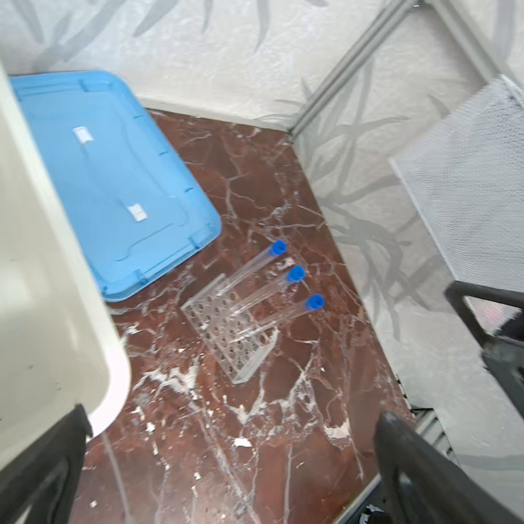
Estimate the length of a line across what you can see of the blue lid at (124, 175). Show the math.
True span ≈ 33.9 cm
Endpoints: (78, 72), (167, 271)
Span in the image = √((167 - 78)² + (271 - 72)²) = 218 px
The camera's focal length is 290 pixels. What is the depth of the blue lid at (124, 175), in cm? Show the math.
Depth = focal length × true span / span in the image = 290 × 33.9 / 218 = 45.1 cm
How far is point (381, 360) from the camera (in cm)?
62.7
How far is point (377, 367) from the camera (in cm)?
61.2
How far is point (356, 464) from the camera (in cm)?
49.2
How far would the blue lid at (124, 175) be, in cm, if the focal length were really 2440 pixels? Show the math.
Depth = focal length × true span / span in the image = 2440 × 33.9 / 218 = 379.4 cm
